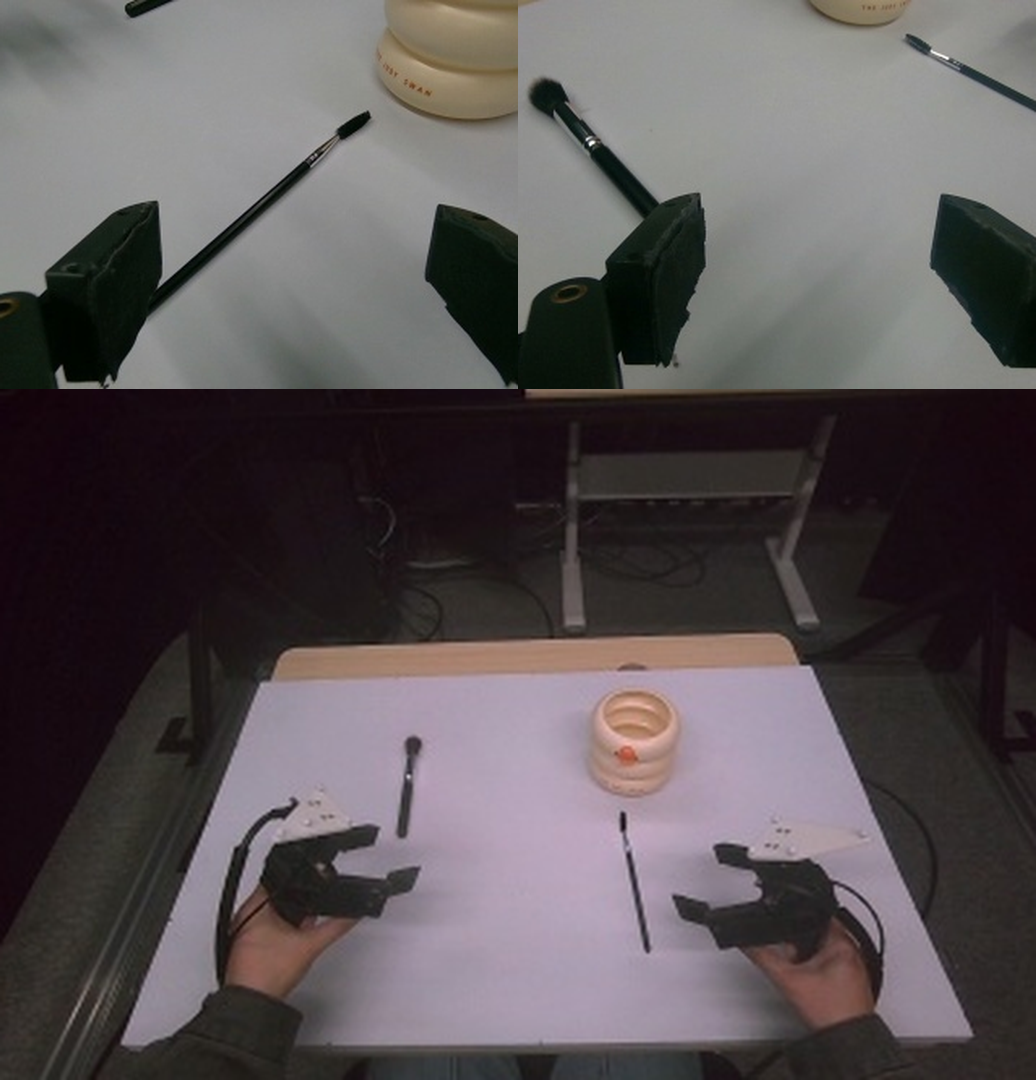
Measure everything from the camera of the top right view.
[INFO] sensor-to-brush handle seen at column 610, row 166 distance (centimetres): 21.4
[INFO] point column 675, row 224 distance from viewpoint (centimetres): 8.2
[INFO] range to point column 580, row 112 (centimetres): 24.4
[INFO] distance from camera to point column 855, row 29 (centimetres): 31.3
